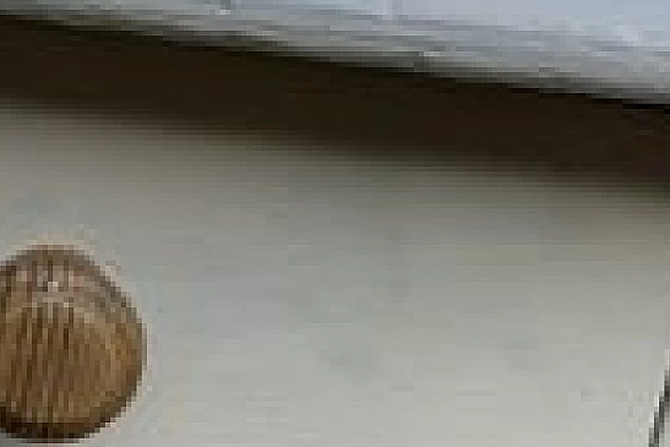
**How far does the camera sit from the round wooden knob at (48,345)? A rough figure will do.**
93 centimeters.

